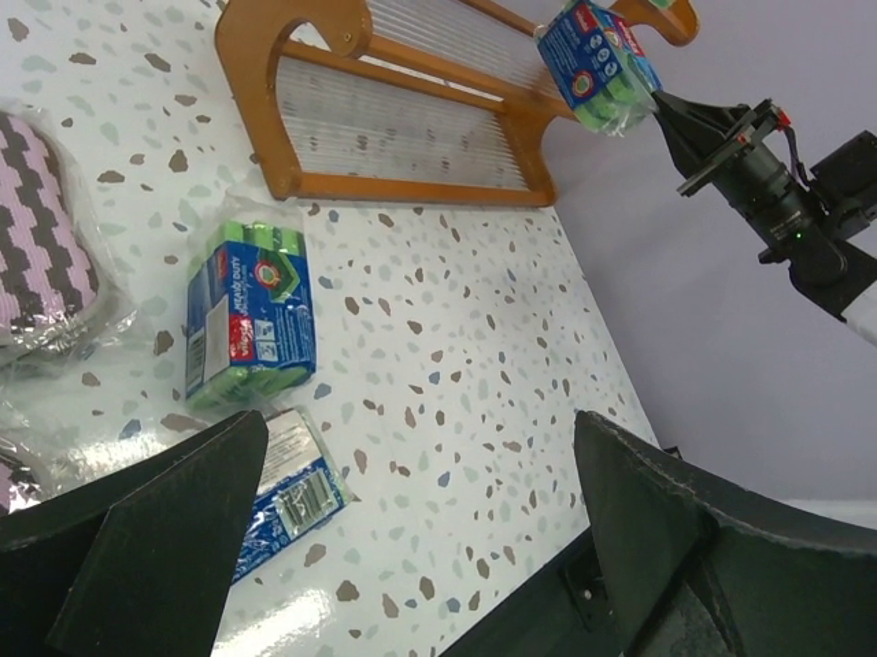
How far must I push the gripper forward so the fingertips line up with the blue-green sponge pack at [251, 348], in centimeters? 13.5 centimeters from the fingertips.
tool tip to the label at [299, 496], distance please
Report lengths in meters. Looks like 0.213 meters.
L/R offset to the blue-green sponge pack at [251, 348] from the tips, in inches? It comes to 4.5 inches to the left.
